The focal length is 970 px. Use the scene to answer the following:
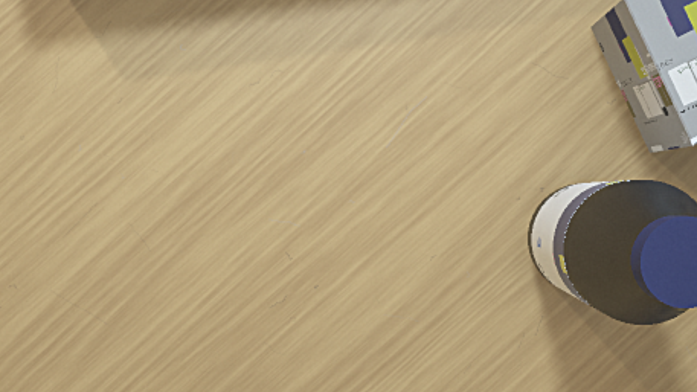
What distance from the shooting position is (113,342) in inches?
19.57

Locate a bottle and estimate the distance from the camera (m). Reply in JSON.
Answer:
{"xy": [630, 249], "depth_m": 0.328}

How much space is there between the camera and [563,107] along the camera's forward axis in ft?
1.593

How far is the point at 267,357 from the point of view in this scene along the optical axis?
1.618ft

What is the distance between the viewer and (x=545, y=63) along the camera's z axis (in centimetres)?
48.6
